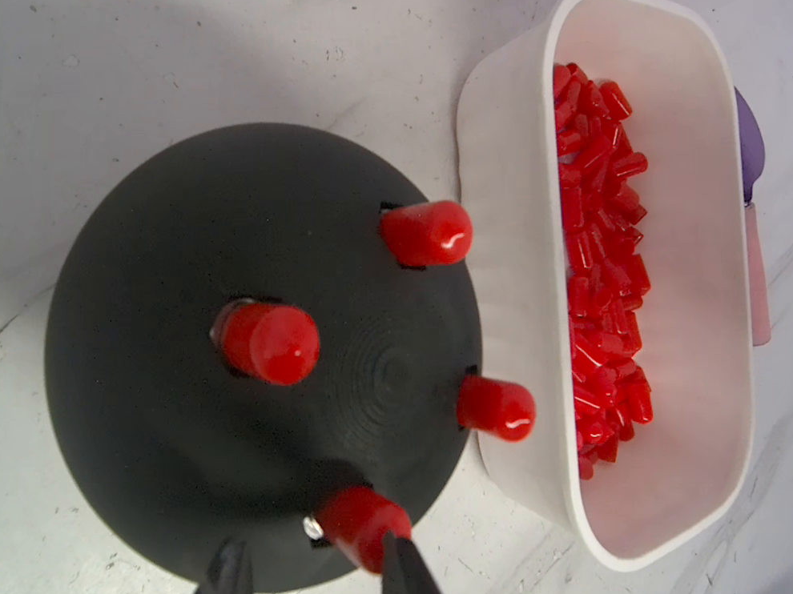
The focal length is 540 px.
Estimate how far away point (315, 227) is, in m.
0.109
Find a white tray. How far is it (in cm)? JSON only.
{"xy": [509, 142], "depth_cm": 23.7}
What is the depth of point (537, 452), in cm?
23.5
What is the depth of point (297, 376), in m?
0.089
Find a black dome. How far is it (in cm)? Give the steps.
Position in the image: (167, 255)
Endpoints: (47, 321), (458, 387)
Span in pixels = sqrt((458 - 47)**2 + (387 - 321)**2) = 416 px
Physical span ~ 8.8 cm
Depth = focal length * physical span / span in pixels = 540 * 8.8 / 416 = 11.4 cm
